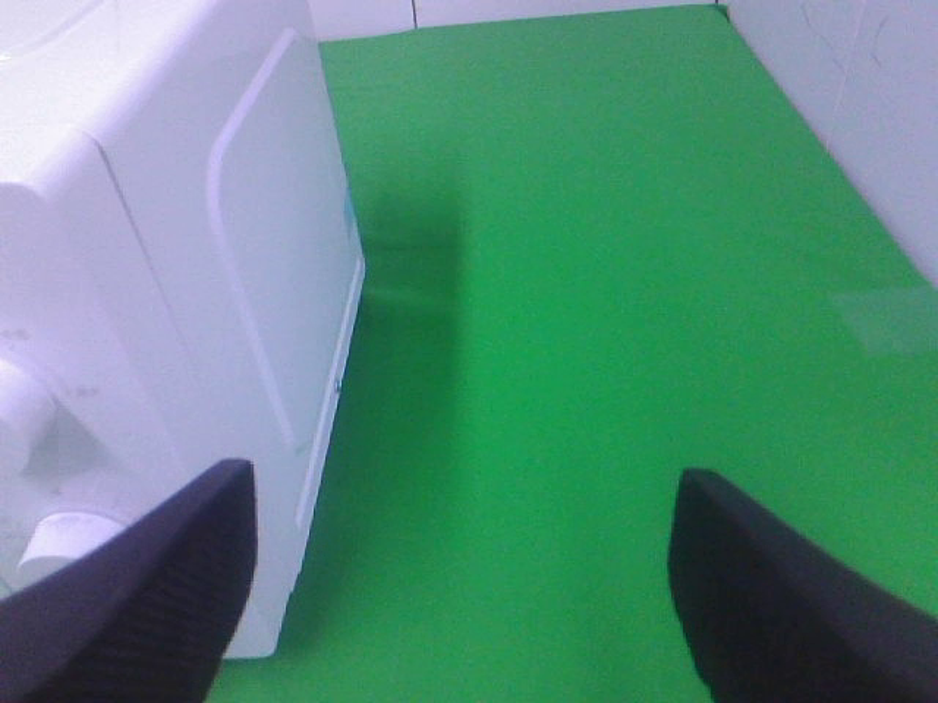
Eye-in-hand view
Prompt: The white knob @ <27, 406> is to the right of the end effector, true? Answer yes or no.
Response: no

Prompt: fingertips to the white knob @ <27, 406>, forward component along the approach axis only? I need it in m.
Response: about 0.093 metres

